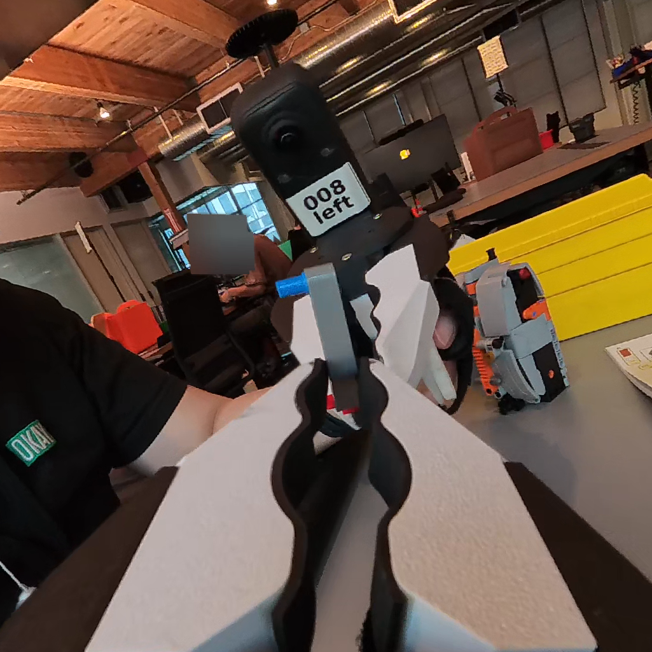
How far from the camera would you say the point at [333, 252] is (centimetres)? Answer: Roughly 28.6 centimeters.
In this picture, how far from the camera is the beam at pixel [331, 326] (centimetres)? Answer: Its depth is about 14.2 centimeters.
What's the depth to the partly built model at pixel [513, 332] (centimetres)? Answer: The depth is 38.6 centimeters.
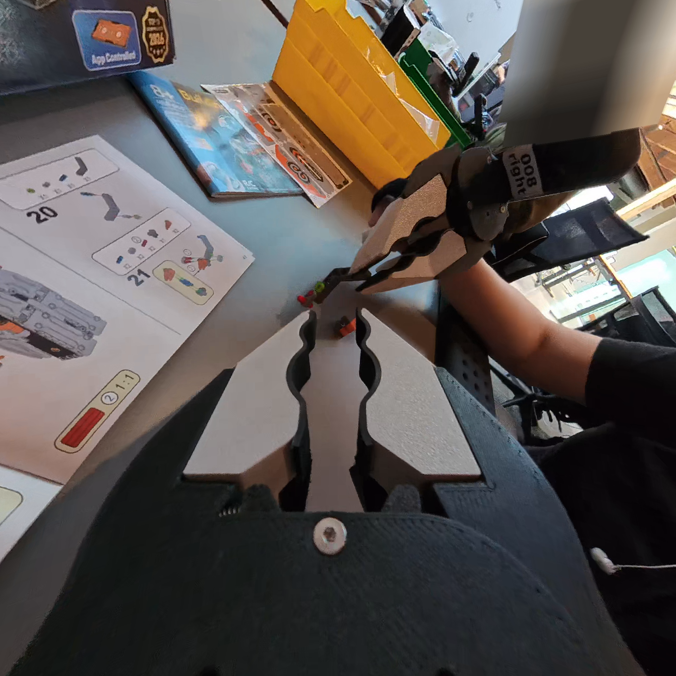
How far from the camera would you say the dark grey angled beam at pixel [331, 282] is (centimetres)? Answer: Roughly 21.1 centimeters.
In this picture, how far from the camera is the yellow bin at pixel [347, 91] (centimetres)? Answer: Its depth is about 38.4 centimeters.
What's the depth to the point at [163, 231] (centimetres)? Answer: The depth is 19.4 centimeters.
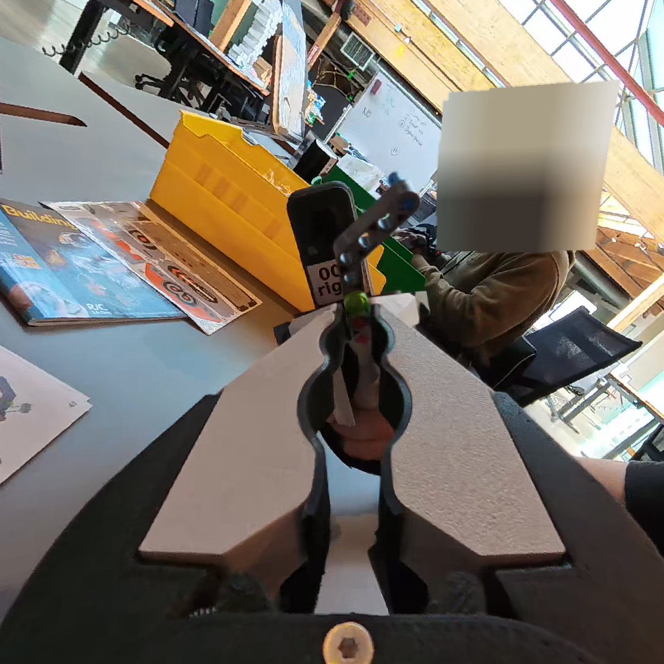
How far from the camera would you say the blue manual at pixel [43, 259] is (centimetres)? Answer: Roughly 30.2 centimeters.
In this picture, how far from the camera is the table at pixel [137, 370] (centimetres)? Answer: Its depth is about 28.2 centimeters.
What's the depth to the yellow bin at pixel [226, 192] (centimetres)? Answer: The depth is 49.5 centimeters.
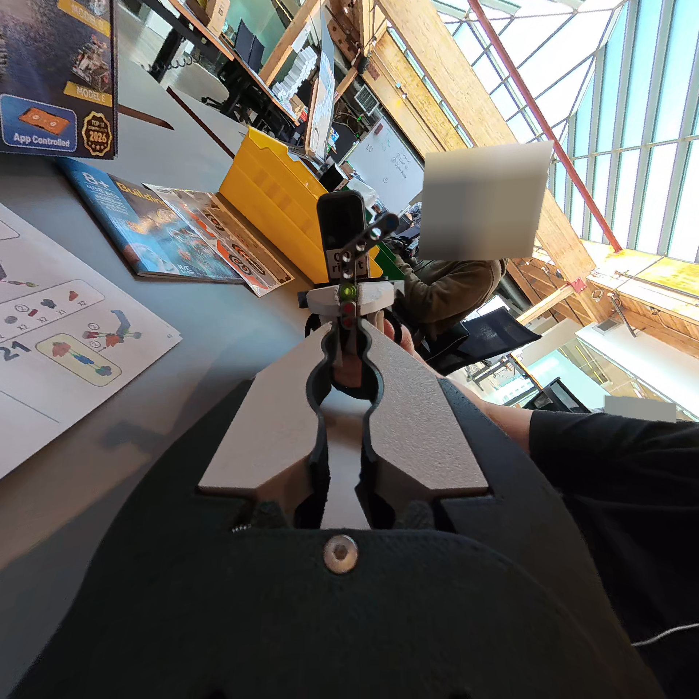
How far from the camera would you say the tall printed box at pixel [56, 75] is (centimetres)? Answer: Roughly 18.9 centimeters.
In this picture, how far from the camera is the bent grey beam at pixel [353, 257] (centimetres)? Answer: Its depth is about 13.7 centimeters.
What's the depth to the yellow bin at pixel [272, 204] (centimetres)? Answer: The depth is 45.3 centimeters.
